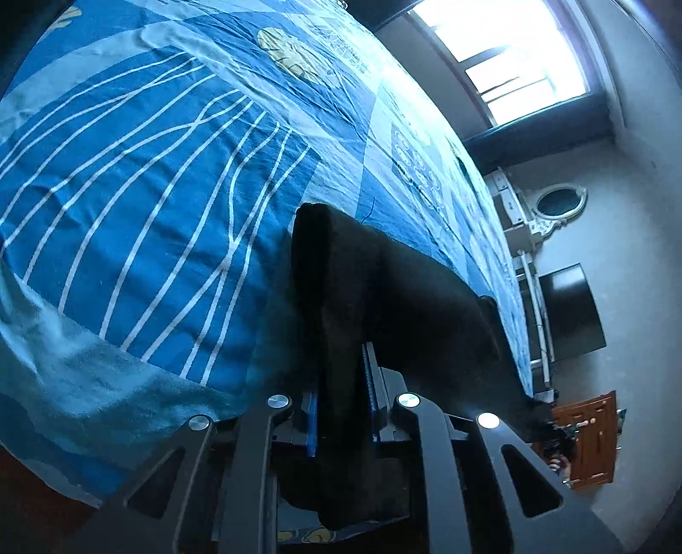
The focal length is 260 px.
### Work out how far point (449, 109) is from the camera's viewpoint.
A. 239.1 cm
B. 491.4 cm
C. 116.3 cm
A

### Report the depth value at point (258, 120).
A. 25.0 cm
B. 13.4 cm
B

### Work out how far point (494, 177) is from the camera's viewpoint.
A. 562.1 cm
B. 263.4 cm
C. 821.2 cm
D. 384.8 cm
B

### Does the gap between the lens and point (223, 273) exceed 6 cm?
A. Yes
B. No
A

